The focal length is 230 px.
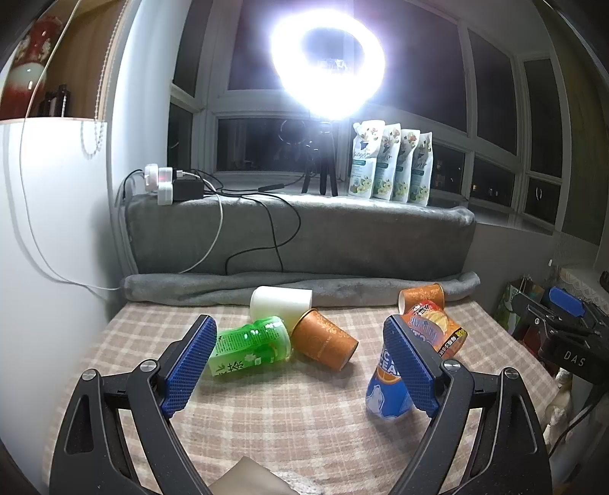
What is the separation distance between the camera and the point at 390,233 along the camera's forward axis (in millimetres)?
459

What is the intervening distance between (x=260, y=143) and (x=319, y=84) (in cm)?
72.6

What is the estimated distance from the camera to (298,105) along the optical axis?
982mm

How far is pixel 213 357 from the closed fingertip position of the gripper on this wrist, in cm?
18.3

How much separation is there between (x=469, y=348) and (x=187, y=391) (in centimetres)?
44.9

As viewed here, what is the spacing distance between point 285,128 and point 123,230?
3.043 ft

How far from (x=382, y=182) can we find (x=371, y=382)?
526 mm

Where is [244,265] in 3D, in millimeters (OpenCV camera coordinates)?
(-111, 24, 459)

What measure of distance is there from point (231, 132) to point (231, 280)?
92.0 cm

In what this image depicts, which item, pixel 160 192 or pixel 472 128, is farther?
pixel 472 128

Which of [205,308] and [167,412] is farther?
[205,308]

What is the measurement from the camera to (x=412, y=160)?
609 mm

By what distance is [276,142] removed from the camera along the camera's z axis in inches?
42.81

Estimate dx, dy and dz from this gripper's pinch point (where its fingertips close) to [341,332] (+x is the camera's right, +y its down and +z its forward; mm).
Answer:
(56, 73, 172)

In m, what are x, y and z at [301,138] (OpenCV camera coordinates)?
(0.008, -0.583, 1.086)

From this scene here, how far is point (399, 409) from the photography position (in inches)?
7.91

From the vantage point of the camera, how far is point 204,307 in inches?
16.30

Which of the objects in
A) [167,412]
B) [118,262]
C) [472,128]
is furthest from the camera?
[472,128]

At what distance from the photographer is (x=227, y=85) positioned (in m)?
0.889

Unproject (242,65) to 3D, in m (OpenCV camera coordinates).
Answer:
(-0.289, -0.938, 0.868)

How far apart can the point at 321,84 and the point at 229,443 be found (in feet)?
2.110

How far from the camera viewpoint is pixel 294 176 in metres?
1.147

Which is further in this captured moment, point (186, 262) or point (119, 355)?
point (186, 262)

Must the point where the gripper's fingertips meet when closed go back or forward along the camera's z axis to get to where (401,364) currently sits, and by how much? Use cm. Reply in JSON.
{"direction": "back", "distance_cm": 4.7}

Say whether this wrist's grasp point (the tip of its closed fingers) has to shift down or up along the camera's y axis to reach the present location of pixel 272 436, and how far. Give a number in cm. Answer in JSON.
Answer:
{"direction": "down", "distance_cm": 16.8}

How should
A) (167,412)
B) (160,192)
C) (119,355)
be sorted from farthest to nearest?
(160,192)
(119,355)
(167,412)

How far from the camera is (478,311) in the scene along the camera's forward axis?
41.8 cm
